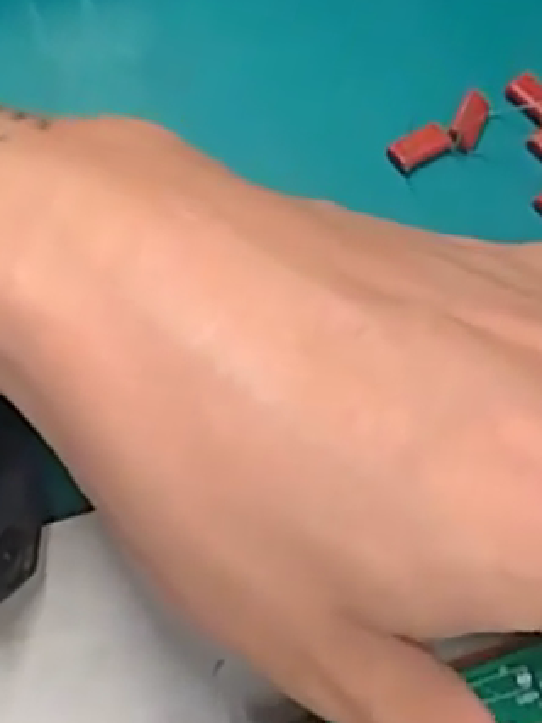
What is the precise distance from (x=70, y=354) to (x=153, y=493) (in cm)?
2.4

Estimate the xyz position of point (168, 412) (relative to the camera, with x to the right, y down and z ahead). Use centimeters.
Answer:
(-1.4, 0.7, 15.3)

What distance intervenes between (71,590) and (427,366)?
4.38 inches

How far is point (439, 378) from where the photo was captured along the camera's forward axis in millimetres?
159

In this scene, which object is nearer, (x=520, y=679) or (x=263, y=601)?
(x=263, y=601)

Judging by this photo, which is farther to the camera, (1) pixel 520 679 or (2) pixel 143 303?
(1) pixel 520 679

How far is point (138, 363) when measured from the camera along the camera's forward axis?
154 mm

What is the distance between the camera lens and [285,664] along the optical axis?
0.17 metres

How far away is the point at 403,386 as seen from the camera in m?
0.16

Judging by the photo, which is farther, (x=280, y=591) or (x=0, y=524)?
(x=0, y=524)

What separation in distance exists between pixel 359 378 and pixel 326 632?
40 millimetres

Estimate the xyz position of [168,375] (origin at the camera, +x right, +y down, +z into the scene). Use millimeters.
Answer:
(-14, 2, 153)

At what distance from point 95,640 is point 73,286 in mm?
103

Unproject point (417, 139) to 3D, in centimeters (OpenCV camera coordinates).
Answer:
(3.9, -5.9, 28.7)

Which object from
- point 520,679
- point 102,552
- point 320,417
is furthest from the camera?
point 102,552

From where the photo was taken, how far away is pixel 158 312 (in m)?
0.15

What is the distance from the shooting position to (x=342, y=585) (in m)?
0.16

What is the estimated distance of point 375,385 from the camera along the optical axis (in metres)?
0.15

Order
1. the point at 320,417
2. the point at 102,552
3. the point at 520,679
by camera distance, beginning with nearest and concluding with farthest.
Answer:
the point at 320,417 → the point at 520,679 → the point at 102,552

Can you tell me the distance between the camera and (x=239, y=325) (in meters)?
0.16

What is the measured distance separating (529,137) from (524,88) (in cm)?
1.7

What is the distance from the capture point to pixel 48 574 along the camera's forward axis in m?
0.24
